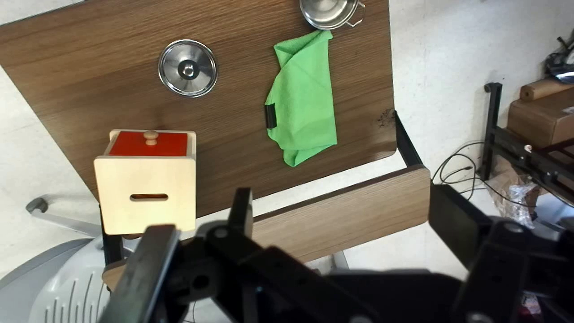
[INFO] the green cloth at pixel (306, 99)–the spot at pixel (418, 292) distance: 54 centimetres
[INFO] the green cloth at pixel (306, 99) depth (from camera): 61 centimetres
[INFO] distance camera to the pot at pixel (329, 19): 56 centimetres
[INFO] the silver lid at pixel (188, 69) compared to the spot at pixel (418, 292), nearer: the spot at pixel (418, 292)
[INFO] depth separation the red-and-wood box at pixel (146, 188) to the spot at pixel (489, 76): 92 centimetres
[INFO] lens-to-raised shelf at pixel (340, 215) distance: 61 centimetres
